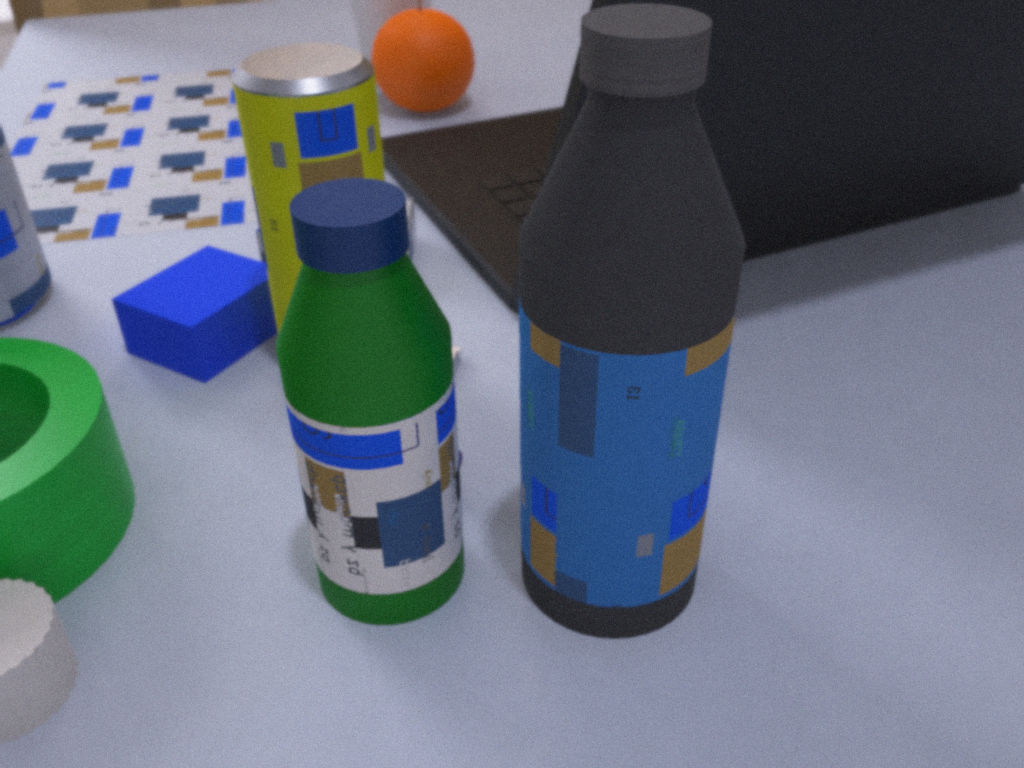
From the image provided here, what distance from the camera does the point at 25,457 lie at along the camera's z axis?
11.87 inches

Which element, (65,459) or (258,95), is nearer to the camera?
(65,459)

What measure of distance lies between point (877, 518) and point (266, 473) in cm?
23.0

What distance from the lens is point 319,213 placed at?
240mm

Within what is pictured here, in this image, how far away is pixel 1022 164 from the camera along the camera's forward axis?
53.8cm

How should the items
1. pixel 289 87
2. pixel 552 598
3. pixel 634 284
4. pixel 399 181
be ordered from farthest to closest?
pixel 399 181 > pixel 289 87 > pixel 552 598 > pixel 634 284

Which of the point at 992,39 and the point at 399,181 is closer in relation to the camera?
the point at 992,39

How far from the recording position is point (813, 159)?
1.452 ft

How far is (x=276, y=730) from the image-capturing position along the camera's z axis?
0.901ft

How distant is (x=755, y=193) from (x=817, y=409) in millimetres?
114

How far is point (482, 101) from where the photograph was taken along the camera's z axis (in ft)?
2.33

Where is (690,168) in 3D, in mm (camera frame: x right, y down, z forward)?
(42, -51, 224)

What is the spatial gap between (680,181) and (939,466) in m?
0.21

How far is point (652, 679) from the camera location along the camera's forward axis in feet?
0.94

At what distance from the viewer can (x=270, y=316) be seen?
1.447ft

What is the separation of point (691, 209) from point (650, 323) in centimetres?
2.9

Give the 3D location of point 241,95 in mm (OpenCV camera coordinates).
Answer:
(-98, -105, 344)
